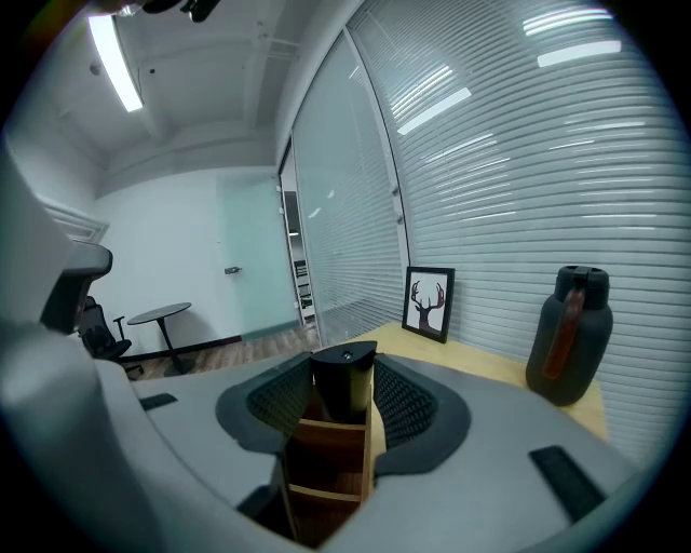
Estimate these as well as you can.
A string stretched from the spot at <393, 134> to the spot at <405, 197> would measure 23.6 cm.
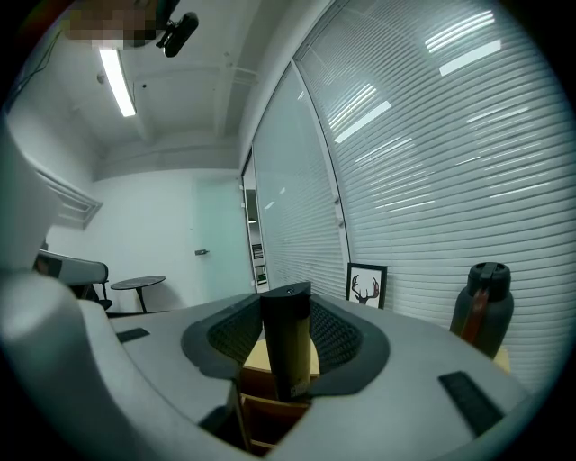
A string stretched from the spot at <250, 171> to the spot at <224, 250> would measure 146.4 cm.
